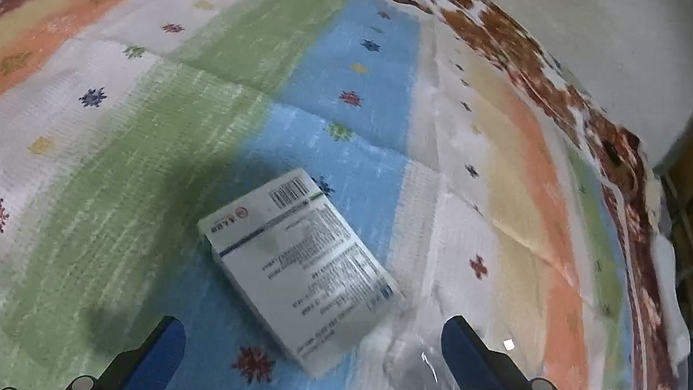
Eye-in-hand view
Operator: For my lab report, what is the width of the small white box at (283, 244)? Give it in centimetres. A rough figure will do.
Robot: Roughly 10 cm.
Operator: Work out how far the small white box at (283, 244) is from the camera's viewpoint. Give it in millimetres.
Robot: Around 162 mm.
